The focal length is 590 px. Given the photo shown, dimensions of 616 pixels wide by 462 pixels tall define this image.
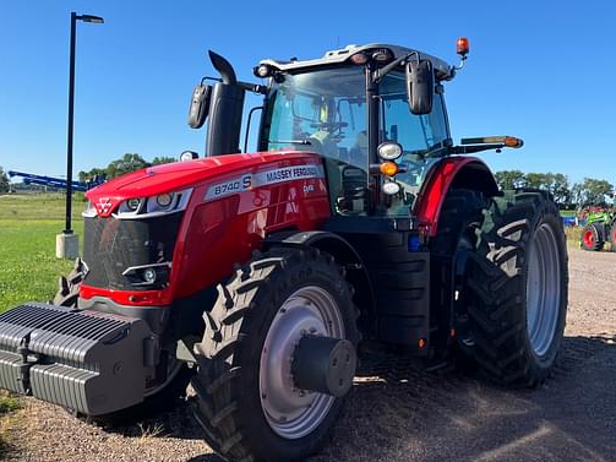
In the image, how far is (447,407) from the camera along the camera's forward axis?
15.0 ft

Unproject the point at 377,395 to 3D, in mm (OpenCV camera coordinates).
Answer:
(556, 1303, 4758)

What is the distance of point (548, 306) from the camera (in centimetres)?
590

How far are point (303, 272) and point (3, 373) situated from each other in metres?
1.74

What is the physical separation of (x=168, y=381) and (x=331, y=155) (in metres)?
2.10

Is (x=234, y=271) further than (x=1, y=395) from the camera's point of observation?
No

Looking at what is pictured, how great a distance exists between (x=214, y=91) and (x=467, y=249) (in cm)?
247

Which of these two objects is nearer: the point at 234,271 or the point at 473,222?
the point at 234,271

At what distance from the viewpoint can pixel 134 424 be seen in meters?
4.06

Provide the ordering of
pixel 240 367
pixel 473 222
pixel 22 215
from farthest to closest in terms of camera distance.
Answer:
pixel 22 215 → pixel 473 222 → pixel 240 367

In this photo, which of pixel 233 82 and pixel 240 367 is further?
pixel 233 82

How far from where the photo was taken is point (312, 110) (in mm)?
4919

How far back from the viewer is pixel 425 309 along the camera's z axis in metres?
4.33

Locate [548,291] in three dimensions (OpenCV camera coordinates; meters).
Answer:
(2.39, 0.60, 5.92)

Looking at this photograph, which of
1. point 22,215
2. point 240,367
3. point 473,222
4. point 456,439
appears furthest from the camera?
point 22,215

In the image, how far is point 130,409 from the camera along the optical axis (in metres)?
3.99

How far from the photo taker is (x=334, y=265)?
3.75m

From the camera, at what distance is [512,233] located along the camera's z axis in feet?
16.2

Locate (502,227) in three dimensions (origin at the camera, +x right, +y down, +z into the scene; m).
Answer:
(1.64, -0.03, 4.99)

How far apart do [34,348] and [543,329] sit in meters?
4.59

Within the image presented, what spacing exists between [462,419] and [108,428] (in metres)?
2.47

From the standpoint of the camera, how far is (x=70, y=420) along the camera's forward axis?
4167mm

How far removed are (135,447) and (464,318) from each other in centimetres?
272
